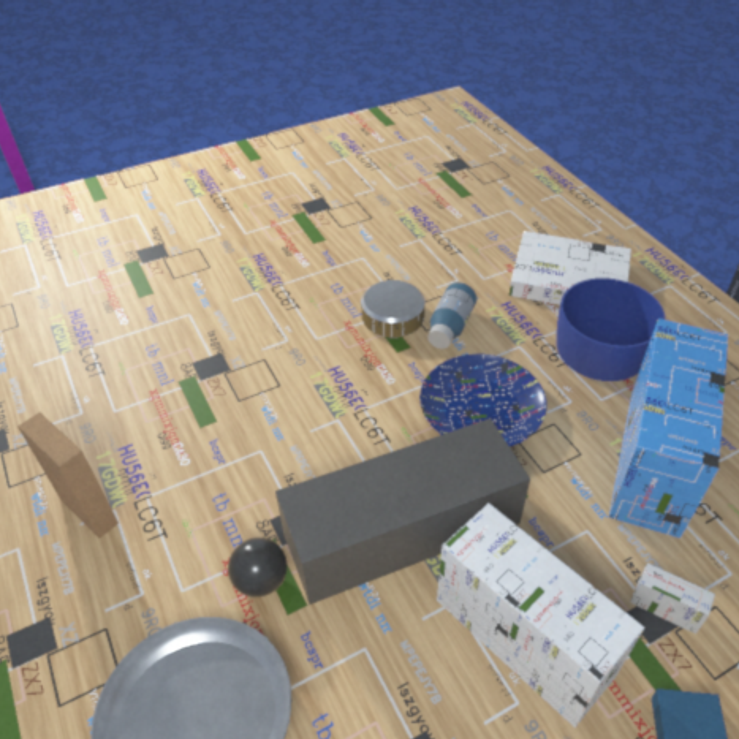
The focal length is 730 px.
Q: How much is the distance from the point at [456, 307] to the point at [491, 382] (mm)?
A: 109
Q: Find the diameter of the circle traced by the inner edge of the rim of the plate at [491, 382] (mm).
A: 149
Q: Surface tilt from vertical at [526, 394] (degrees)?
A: 63
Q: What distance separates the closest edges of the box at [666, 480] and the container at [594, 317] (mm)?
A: 16
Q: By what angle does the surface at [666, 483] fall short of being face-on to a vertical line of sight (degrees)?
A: 90
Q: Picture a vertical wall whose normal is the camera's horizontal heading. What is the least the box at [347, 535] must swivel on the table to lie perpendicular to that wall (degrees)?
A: 70
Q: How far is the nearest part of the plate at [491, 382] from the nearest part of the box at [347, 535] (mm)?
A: 8
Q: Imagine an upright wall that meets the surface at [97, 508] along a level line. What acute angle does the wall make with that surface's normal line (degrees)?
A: 90
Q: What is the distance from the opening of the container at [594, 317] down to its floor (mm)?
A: 64
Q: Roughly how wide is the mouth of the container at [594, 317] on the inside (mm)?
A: 123
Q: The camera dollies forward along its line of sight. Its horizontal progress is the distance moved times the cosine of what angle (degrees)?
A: 46
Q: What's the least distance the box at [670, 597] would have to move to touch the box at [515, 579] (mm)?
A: 72
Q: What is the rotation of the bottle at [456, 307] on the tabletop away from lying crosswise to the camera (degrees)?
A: 67
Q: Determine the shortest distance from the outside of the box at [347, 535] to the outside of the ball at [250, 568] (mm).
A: 7
